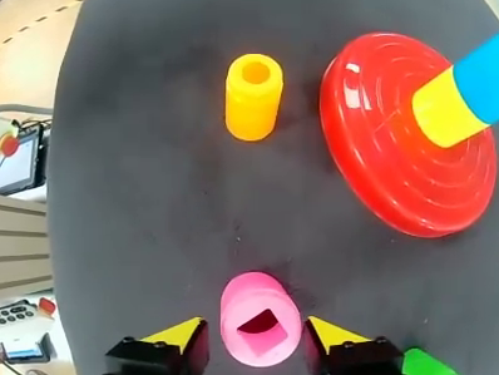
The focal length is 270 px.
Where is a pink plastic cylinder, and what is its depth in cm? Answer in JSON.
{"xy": [260, 316], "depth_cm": 10.9}
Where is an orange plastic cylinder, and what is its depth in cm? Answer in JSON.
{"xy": [253, 83], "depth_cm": 12.1}
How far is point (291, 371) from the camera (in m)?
0.161
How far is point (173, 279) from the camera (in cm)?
15.6
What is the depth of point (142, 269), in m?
0.155
